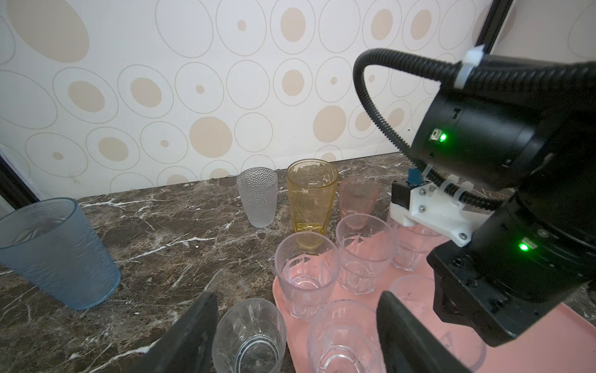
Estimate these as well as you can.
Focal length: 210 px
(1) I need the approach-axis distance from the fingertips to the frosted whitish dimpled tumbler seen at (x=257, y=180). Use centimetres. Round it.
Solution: Looks like 32 centimetres.
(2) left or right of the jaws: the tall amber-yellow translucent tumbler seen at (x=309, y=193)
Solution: Right, as far as I can tell.
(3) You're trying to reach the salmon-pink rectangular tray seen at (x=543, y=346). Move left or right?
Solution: Easy: right.
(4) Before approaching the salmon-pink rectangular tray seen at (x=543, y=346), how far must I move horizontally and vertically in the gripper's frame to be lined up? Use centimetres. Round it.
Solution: The in-plane displacement from the gripper axis to the salmon-pink rectangular tray seen at (x=543, y=346) amounts to 32 centimetres to the right and 20 centimetres down.
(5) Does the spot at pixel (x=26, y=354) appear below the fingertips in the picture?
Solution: Yes.
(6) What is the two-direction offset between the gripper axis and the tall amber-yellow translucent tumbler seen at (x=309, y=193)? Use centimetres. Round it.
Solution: You'd move 2 centimetres to the right and 6 centimetres down.
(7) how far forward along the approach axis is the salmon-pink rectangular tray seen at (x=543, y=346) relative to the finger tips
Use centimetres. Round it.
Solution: Something like 9 centimetres.
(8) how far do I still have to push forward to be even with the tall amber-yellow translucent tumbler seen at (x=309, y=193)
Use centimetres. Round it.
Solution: About 21 centimetres, forward only.
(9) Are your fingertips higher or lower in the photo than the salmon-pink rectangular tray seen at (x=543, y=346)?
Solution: The fingertips are higher in the photo.
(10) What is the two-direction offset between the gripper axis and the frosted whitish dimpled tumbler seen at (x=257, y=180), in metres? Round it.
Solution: Aligning the claw with the frosted whitish dimpled tumbler seen at (x=257, y=180) in the tool frame takes 0.07 metres to the left and 0.09 metres down.
